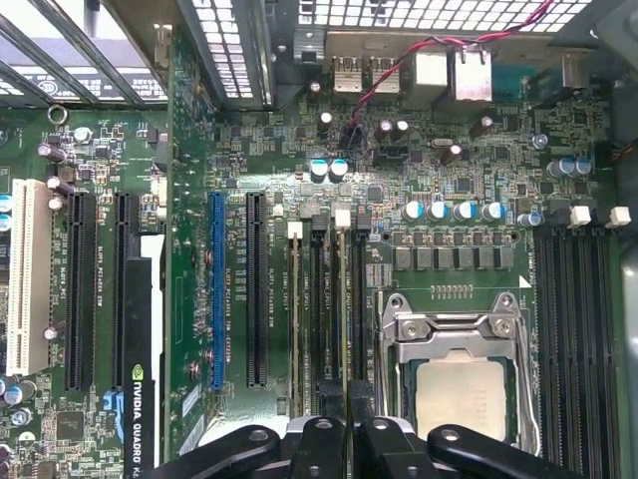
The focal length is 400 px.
Roughly how far is point (65,352) from point (111,393) in the actual scene?
Answer: roughly 2.9 centimetres
What's the depth of point (266,339) in this frame?
Answer: roughly 18.7 centimetres
Estimate depth: point (613,245).
Answer: roughly 20.2 centimetres
Is it more than 40 centimetres from the camera to point (233,392)? Return a boolean.
Answer: false
what depth is point (425,313) at
Answer: roughly 19.2 centimetres
From this vantage point, how far off is point (65,352)?
Answer: roughly 17.6 centimetres
Camera-to-point (300,128) range?
Answer: roughly 19.6 centimetres
